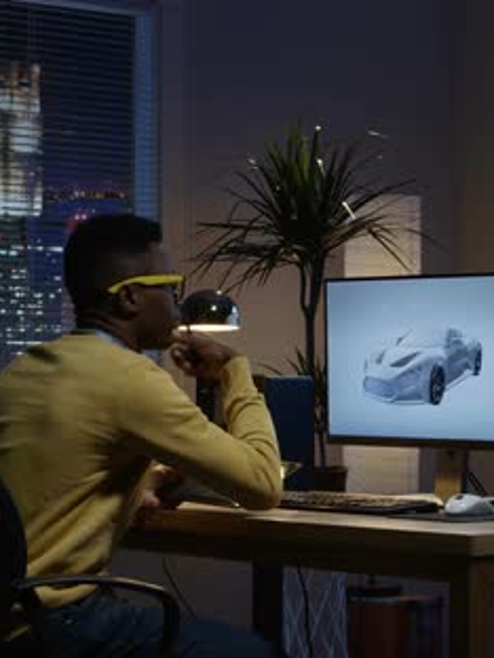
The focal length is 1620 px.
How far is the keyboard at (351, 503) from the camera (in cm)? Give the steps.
Endpoints: (281, 500), (441, 506)
Real size ~ 35.3 cm
Apparent size = sqrt((441 - 281)**2 + (506 - 500)**2) = 160 px
Depth = focal length * real size / apparent size = 1620 * 35.3 / 160 = 357.4 cm
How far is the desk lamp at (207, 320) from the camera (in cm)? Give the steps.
Endpoints: (208, 289), (214, 420)
Real size ~ 31.0 cm
Apparent size = sqrt((214 - 208)**2 + (420 - 289)**2) = 131 px
Depth = focal length * real size / apparent size = 1620 * 31.0 / 131 = 383.4 cm
